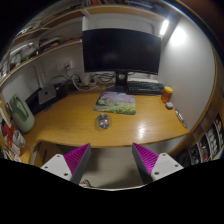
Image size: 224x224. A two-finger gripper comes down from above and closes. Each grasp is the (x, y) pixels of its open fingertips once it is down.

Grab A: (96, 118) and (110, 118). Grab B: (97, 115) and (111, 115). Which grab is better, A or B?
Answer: A

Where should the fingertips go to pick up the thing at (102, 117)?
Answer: [[96, 123], [111, 121]]

